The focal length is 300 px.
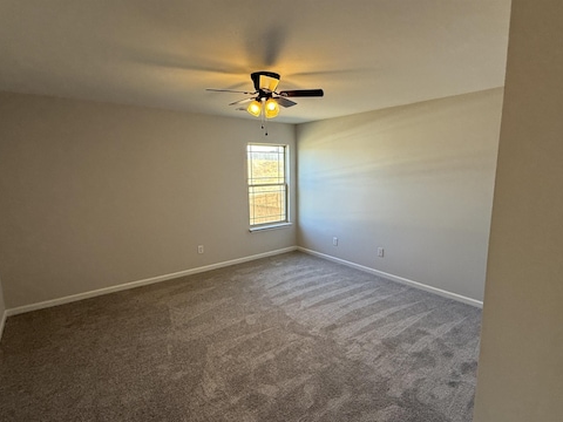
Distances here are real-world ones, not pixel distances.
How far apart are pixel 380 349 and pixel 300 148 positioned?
362cm

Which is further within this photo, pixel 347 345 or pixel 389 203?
pixel 389 203

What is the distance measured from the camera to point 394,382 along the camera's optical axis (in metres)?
2.16

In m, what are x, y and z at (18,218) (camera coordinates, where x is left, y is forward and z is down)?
(2.75, 3.31, 0.08)

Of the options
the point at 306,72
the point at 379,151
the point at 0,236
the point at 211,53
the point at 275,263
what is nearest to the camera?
the point at 211,53

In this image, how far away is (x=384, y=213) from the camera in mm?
4125

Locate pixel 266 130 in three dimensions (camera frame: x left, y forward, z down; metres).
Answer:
(0.23, 5.01, -1.33)

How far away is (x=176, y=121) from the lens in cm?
413

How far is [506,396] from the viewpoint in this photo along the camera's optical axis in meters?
0.83

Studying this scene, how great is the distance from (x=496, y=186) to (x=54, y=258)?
13.8ft

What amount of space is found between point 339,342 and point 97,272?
302 centimetres

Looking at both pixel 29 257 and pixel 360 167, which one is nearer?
pixel 29 257

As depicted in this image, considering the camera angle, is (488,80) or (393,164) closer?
(488,80)

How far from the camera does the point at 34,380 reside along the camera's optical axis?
7.62 ft

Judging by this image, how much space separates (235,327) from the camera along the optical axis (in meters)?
2.98

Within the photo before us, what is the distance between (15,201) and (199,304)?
219 cm

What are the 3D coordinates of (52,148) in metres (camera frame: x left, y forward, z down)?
(2.48, 3.41, -0.68)

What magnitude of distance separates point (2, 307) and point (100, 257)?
96 centimetres

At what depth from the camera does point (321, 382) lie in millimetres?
2185

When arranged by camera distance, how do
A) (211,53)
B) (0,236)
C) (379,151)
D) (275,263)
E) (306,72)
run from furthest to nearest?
(275,263)
(379,151)
(0,236)
(306,72)
(211,53)

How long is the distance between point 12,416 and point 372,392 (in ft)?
7.68

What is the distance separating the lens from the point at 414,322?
2974mm

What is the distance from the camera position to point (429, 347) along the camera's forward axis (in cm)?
257
